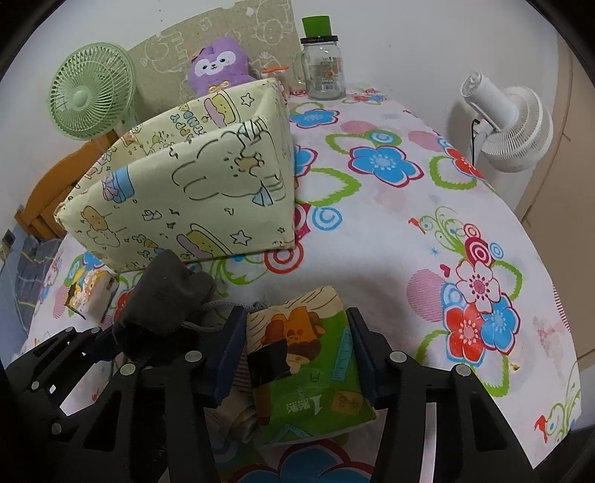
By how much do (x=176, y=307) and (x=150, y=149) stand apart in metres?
0.227

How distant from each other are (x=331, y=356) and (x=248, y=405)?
53 millimetres

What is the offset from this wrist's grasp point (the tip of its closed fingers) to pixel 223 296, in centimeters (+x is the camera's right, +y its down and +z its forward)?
(-5.2, -0.7, 2.6)

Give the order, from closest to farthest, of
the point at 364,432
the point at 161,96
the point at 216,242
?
the point at 364,432 < the point at 216,242 < the point at 161,96

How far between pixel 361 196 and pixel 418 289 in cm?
9.6

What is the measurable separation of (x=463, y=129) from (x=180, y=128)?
31.73 inches

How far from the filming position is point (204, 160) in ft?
0.331

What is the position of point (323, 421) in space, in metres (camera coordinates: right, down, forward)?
(0.011, 0.066, 0.073)

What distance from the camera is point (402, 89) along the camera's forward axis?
45.1cm

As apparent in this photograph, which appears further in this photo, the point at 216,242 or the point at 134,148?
the point at 134,148

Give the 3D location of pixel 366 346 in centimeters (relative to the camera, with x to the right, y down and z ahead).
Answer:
(2.8, 3.7, 8.3)

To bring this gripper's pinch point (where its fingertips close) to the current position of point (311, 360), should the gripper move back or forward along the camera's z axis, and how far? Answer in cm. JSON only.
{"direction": "back", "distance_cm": 3.7}

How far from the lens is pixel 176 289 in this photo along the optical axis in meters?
0.113

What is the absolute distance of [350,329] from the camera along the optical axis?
0.326 ft

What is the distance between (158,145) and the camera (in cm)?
21.9

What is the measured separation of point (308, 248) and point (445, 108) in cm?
70.0

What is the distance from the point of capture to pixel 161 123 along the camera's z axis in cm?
19.9

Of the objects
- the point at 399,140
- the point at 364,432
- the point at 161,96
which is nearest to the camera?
the point at 364,432

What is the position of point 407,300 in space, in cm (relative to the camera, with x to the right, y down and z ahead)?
(7.0, 2.9, 13.0)

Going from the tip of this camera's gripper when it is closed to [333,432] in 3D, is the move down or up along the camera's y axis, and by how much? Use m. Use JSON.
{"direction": "down", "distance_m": 0.034}

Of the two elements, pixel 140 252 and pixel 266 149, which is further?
pixel 140 252

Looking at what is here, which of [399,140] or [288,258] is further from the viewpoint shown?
[399,140]

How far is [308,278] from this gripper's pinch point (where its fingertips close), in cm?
3.2

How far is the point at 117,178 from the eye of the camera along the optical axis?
0.099m

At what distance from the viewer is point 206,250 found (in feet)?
0.522

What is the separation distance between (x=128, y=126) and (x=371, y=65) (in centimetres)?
60.4

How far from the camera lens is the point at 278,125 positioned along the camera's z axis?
0.414 ft
